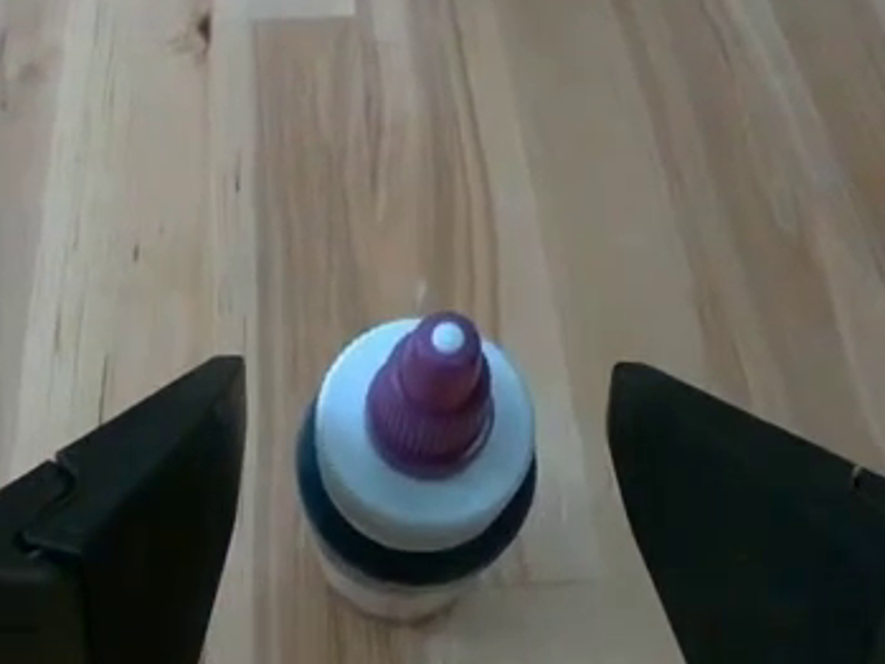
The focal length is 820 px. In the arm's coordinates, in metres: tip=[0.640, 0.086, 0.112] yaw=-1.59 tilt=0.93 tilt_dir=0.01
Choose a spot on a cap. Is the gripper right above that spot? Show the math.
Cap: pixel (432, 381)
Where the gripper would land: (445, 403)
Error right in the picture: about -0.003 m
Error up in the picture: about -0.007 m (as if seen from straight overhead; perspective puts the point's pixel above the landing spot)
Picture right, in the arm's axes = (cos(yaw), sin(yaw)) = (cos(-1.59), sin(-1.59)) = (-0.019, -1.000)
Picture up, in the arm's axes = (-sin(yaw), cos(yaw)) = (1.000, -0.019)
Move = error right * picture right + error up * picture up = -0.003 * (-0.019, -1.000) + (-0.007) * (1.000, -0.019) = (-0.007, 0.003) m
Goal = tip + move = (0.640, 0.086) + (-0.007, 0.003) = (0.633, 0.089) m
Distance to move = sqrt((-0.007)^2 + 0.003^2) = 0.008 m
Lined up (within 0.02 m)? 0.008 < 0.02, so yes
